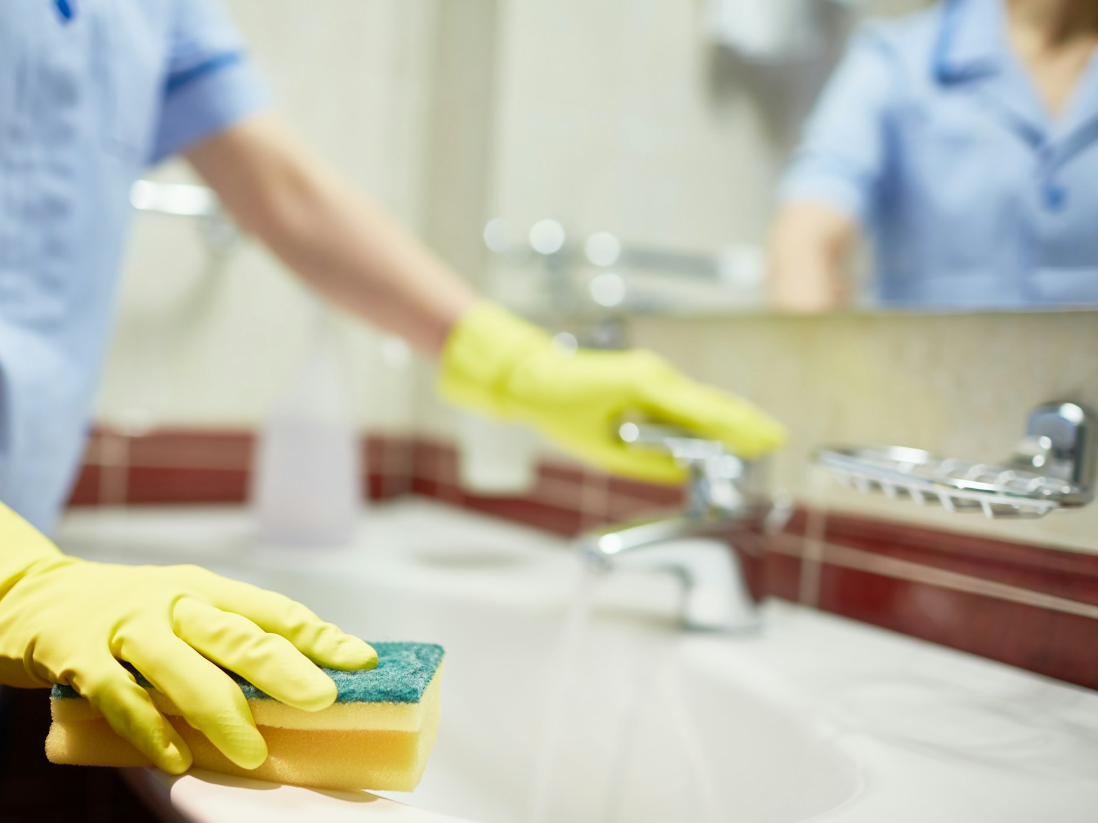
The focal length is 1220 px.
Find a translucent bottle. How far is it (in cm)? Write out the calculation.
Location: (309, 456)
Endpoints: (301, 544), (321, 319)
Size in pixels = sqrt((321 - 301)^2 + (544 - 319)^2) = 226 px
Real size: about 15.9 cm
Distance = focal length * real size / size in pixels = 1220 * 15.9 / 226 = 85.8 cm
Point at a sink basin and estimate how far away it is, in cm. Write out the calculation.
Location: (593, 719)
Endpoints: (263, 583), (852, 796)
Size in pixels = sqrt((852 - 263)^2 + (796 - 583)^2) = 626 px
Real size: about 33.0 cm
Distance = focal length * real size / size in pixels = 1220 * 33.0 / 626 = 64.3 cm
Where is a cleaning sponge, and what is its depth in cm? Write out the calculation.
Location: (296, 737)
Endpoints: (45, 745), (437, 718)
Size in pixels = sqrt((437 - 45)^2 + (745 - 718)^2) = 393 px
Real size: about 13.7 cm
Distance = focal length * real size / size in pixels = 1220 * 13.7 / 393 = 42.5 cm
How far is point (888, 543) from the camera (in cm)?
67.3
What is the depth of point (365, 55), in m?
1.06
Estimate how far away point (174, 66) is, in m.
0.72
